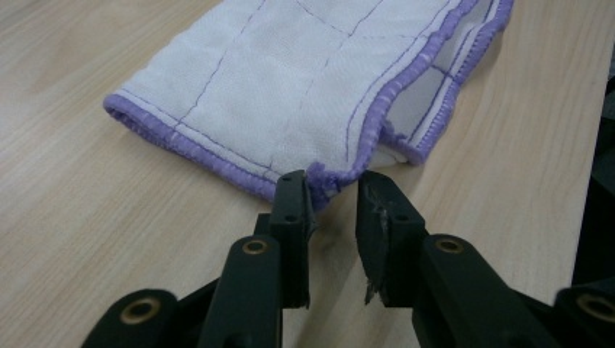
Q: Is the separation between the spot at (406, 300) and the camera under 4.3 inches?
1: No
2: Yes
A: 2: Yes
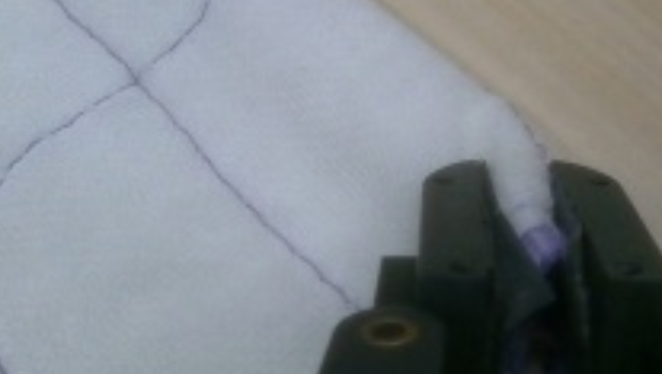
Q: Is the separation between the spot at (660, 330) and the camera under 5 inches?
1: No
2: Yes
A: 2: Yes
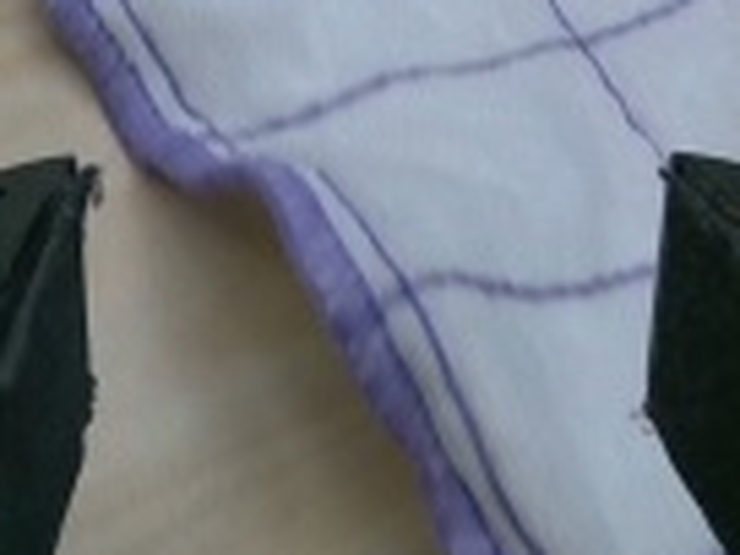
Q: Is the separation between the spot at (650, 160) and the camera under 3 inches?
1: No
2: Yes
A: 1: No
